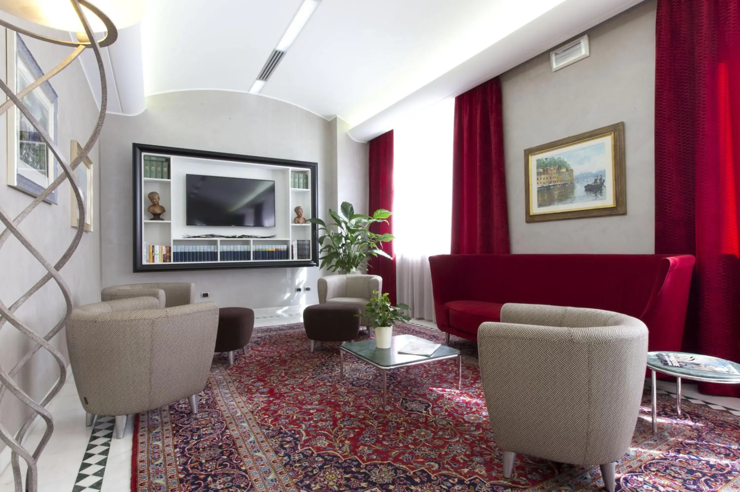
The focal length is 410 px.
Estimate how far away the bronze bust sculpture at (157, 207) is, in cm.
527.3
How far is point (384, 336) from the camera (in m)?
2.816
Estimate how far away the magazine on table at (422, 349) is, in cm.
274.6
